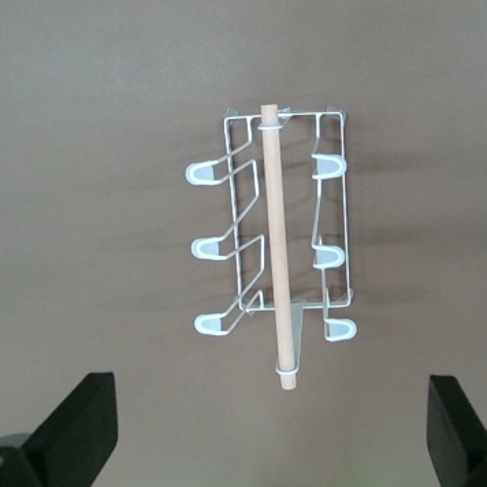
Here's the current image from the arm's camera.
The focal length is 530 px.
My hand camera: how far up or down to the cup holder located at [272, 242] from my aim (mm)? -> Move 8 millimetres up.
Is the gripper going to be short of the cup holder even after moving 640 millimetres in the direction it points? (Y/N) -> N.
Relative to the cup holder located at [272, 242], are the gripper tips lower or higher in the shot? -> In the shot, the gripper tips appear lower than the cup holder located at [272, 242].
